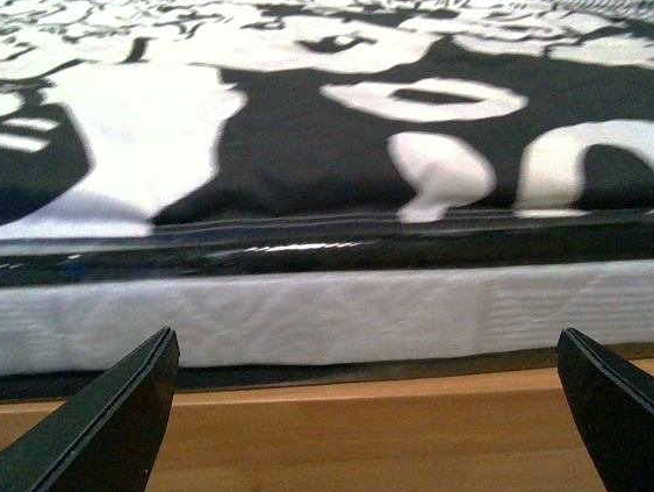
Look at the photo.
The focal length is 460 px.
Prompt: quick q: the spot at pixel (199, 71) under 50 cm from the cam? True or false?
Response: true

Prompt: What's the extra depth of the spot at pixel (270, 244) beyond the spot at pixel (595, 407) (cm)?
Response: 10 cm

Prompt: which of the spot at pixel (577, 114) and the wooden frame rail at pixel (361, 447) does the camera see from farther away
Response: the spot at pixel (577, 114)

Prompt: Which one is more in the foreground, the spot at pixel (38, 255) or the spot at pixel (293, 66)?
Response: the spot at pixel (38, 255)

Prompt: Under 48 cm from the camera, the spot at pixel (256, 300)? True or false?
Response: true

